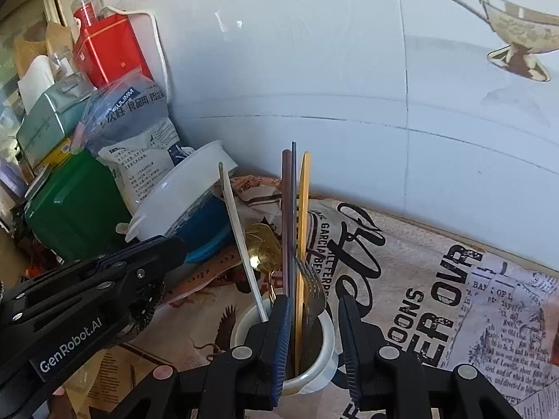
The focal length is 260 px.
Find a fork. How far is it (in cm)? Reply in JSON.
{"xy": [314, 295], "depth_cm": 21.3}
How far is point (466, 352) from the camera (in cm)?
23.7
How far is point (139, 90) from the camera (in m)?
0.275
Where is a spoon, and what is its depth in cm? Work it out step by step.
Location: (263, 248)
Edges: (251, 266), (282, 259)
Apparent size = sqrt((282 - 251)^2 + (266 - 259)^2) = 32 px
Real size: about 2.6 cm
Distance from the camera = focal length * real size / apparent size = 260 * 2.6 / 32 = 21.1 cm
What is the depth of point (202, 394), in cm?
6.1
